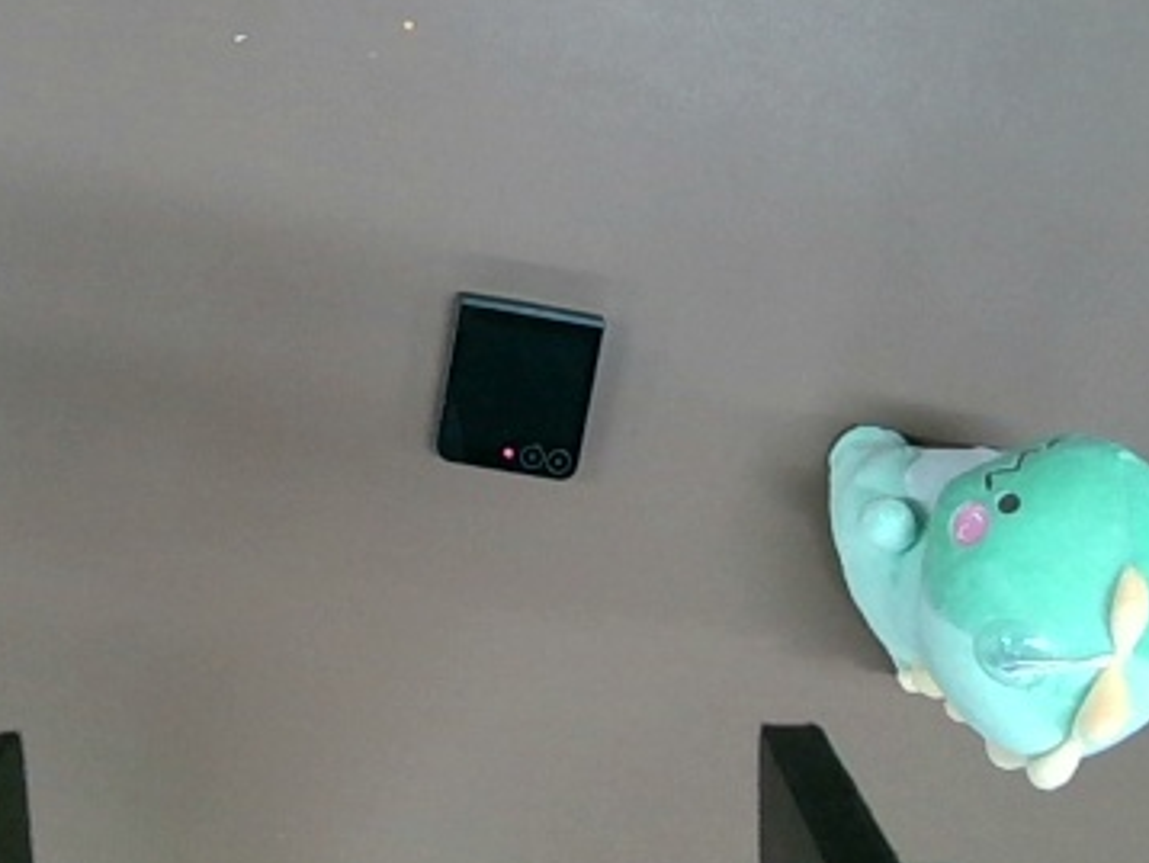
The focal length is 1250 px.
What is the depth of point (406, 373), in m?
0.619
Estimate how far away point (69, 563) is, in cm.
64.0
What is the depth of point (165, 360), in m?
0.622
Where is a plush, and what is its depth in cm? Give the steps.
Position in the image: (1028, 585)
Opposite edges: (1008, 766), (1023, 449)
Apparent span = √((1023 - 1008)² + (766 - 449)²) = 317 px
Physical span ≈ 12.4 cm
Distance = focal length × physical span / apparent span = 1250 × 12.4 / 317 = 48.9 cm
